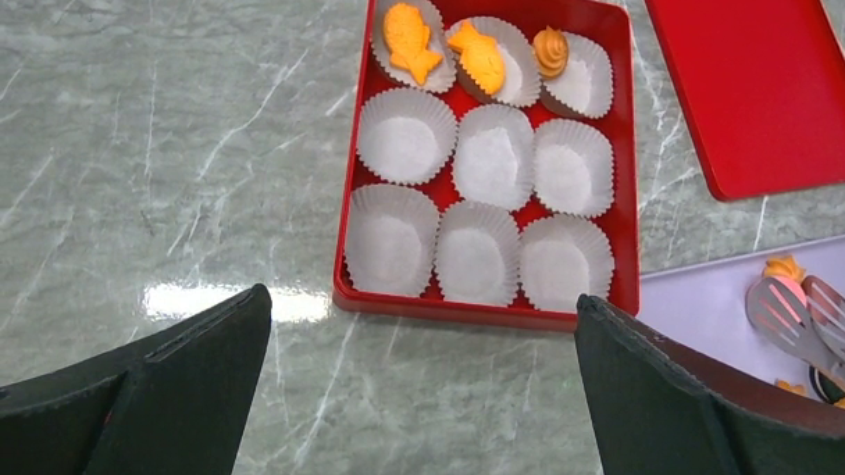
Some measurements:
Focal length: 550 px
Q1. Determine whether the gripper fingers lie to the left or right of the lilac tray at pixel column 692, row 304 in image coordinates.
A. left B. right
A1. A. left

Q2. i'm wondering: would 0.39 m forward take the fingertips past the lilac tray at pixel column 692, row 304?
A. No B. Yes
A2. B. Yes

